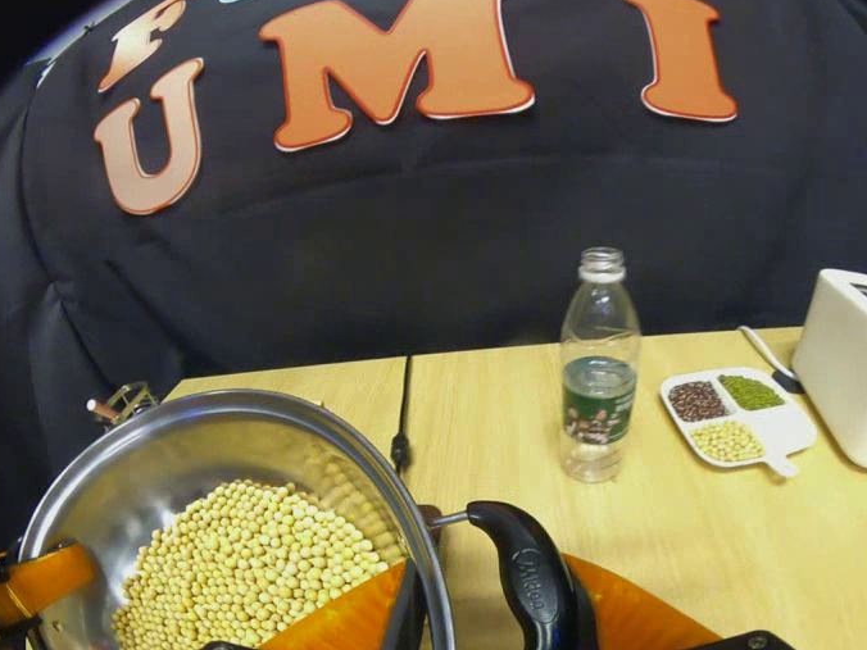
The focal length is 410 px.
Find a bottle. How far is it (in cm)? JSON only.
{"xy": [600, 319], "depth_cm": 25.0}
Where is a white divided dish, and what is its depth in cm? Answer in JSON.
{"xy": [782, 428], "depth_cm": 33.5}
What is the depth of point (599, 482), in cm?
34.1
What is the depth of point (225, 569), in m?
0.17
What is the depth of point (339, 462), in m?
0.17
